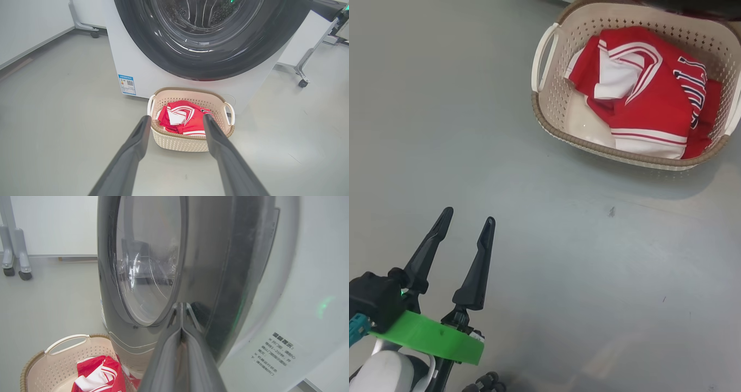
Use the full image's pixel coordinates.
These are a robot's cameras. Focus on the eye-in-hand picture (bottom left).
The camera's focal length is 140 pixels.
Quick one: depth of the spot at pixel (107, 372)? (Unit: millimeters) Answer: 399
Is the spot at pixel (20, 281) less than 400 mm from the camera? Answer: No.
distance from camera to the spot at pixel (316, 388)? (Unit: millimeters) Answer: 584
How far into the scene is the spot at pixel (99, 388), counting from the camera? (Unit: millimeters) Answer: 347
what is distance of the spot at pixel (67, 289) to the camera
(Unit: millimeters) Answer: 805
